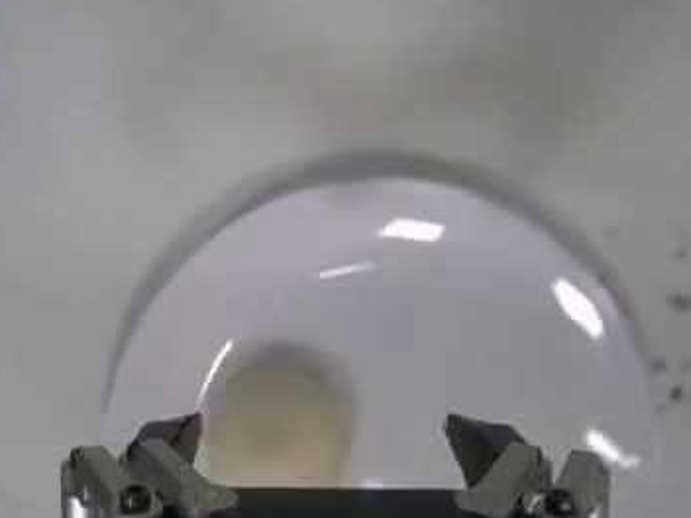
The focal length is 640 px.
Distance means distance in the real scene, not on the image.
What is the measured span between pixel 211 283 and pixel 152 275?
3.8cm

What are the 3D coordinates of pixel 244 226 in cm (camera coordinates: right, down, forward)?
(-5.8, -1.8, 36.1)

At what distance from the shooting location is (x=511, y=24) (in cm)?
41.0

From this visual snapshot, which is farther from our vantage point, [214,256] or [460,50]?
[460,50]

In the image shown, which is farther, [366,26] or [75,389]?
[366,26]

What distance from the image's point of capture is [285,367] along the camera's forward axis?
1.218 ft

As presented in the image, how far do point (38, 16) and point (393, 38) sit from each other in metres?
0.22

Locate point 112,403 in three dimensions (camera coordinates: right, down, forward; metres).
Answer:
(-0.134, 0.083, 0.357)

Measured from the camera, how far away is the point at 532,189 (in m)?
0.40

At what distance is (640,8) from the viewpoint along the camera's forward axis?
0.42m

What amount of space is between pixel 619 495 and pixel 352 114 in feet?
0.90

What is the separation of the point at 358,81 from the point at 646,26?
0.18 m

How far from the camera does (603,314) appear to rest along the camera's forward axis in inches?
15.36

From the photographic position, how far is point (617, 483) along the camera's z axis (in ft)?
1.25

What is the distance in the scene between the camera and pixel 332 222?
0.37 m

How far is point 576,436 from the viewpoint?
0.38 metres

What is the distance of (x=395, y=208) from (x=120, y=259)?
16.4 cm

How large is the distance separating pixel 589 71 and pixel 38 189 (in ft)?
1.13

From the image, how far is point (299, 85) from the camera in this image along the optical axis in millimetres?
393

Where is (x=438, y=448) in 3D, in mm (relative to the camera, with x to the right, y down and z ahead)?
(54, 111, 378)
